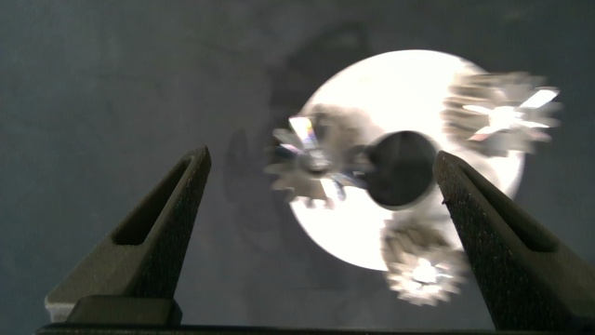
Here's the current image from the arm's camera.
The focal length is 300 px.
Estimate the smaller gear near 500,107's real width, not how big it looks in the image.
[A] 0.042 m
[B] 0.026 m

[A] 0.042 m

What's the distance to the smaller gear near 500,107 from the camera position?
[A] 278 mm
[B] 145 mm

[B] 145 mm

